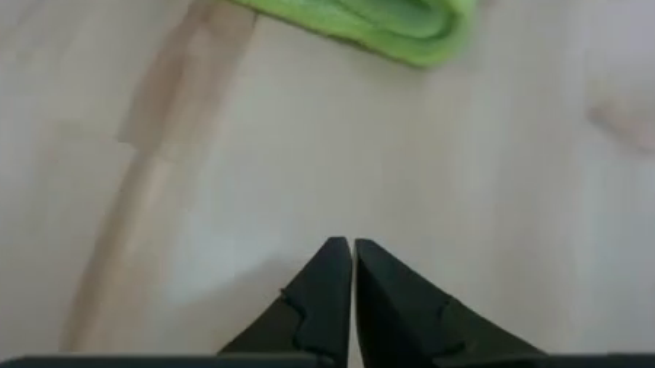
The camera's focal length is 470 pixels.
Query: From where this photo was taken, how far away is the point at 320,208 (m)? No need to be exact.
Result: Approximately 0.14m.
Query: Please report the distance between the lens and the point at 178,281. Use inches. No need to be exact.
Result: The camera is 5in from the point at 178,281.
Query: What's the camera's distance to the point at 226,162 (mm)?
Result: Depth: 131mm.
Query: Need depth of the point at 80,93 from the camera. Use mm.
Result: It's roughly 121mm from the lens.
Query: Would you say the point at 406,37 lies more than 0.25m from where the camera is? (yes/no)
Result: No.
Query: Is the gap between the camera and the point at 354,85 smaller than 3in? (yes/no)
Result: No.
